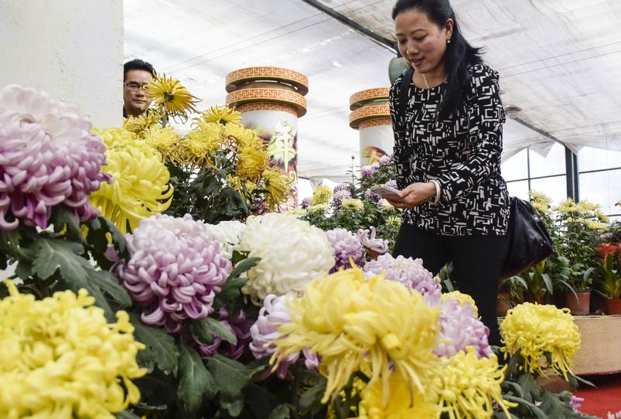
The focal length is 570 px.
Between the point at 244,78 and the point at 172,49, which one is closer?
the point at 244,78

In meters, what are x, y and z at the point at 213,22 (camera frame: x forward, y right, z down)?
(5.50, -0.94, -1.81)

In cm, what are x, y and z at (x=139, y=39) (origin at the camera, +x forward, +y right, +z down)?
(575, -173, -173)

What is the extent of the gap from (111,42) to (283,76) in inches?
105

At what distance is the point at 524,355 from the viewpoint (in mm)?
823

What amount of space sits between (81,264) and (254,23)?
17.7ft

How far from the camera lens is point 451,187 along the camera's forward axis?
156 centimetres

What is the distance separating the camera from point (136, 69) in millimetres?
2430

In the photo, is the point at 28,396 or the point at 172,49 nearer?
the point at 28,396

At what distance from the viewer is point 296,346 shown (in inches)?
16.3

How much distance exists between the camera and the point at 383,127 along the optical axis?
17.8ft

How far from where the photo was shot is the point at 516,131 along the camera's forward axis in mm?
10425

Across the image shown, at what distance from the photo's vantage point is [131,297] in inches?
21.8

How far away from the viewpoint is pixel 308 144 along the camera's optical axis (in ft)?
35.5

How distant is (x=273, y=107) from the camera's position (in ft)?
12.5

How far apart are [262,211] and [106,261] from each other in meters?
0.97

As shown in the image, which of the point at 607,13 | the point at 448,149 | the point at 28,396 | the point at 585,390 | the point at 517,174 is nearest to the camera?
the point at 28,396

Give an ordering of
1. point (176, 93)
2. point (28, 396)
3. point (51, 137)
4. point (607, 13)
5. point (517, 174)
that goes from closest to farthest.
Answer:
point (28, 396) < point (51, 137) < point (176, 93) < point (607, 13) < point (517, 174)

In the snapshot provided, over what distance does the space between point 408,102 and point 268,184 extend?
61cm

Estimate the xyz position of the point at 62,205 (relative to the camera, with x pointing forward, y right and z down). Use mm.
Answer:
(505, -222, -4)

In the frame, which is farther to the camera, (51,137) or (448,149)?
(448,149)

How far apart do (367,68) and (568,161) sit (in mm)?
8034

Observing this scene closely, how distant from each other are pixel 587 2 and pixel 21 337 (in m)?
5.91
